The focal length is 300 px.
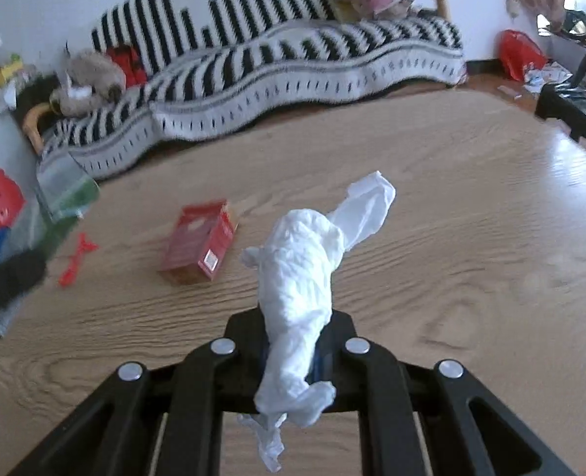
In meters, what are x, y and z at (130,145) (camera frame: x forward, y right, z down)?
(0.837, -0.523, -0.290)

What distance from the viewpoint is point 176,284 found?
0.264 m

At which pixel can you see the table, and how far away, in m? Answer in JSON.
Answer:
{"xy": [484, 238], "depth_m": 0.221}

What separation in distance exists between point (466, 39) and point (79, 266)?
2.178 metres

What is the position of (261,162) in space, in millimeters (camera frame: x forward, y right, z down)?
(383, -41, -98)

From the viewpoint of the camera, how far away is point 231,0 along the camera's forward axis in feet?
3.297

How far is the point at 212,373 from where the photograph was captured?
6.9cm

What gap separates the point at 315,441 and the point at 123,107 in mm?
1036

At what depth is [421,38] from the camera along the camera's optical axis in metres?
0.738

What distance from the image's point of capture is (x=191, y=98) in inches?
31.08

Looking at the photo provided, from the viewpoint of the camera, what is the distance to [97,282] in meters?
0.294

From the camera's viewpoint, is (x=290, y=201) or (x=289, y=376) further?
(x=290, y=201)

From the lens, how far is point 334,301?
8.66 inches

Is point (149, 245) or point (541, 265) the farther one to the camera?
point (149, 245)

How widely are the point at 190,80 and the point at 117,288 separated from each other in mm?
766

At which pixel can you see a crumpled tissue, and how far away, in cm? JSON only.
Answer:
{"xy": [303, 276], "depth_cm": 8.9}

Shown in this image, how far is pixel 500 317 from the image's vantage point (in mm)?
172

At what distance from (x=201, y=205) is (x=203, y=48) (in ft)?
3.769

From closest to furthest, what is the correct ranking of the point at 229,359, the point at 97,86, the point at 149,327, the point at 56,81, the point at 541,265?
the point at 229,359 → the point at 541,265 → the point at 149,327 → the point at 97,86 → the point at 56,81
